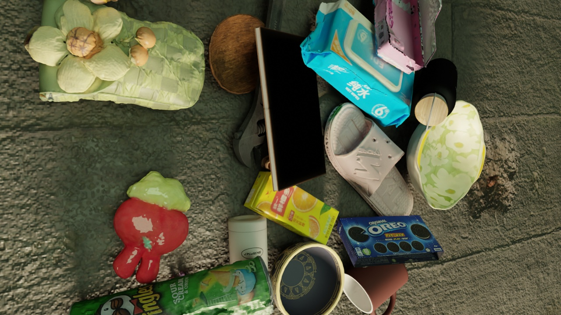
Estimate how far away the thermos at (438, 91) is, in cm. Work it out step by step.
Edges: (437, 58), (432, 126)
Actual size parallel to the image plane ≈ 10.6 cm
Apparent size = √((437 − 432)² + (126 − 58)²) = 68 px
Focal length ≈ 400 px
Depth = focal length × actual size ÷ apparent size = 400 × 10.6 ÷ 68 = 62.4 cm
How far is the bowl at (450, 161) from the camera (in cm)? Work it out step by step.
Edges: (456, 101), (456, 203)
Actual size parallel to the image plane ≈ 18.0 cm
Apparent size = 203 − 101 = 102 px
Depth = focal length × actual size ÷ apparent size = 400 × 18.0 ÷ 102 = 70.6 cm
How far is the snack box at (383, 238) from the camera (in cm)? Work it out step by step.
Edges: (342, 242), (435, 239)
Actual size parallel to the image plane ≈ 14.8 cm
Apparent size = √((435 − 342)² + (242 − 239)²) = 93 px
Depth = focal length × actual size ÷ apparent size = 400 × 14.8 ÷ 93 = 63.7 cm
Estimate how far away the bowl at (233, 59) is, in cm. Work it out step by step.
Edges: (239, 14), (230, 92)
Actual size parallel to the image plane ≈ 10.6 cm
Apparent size = √((239 − 230)² + (92 − 14)²) = 79 px
Depth = focal length × actual size ÷ apparent size = 400 × 10.6 ÷ 79 = 53.7 cm
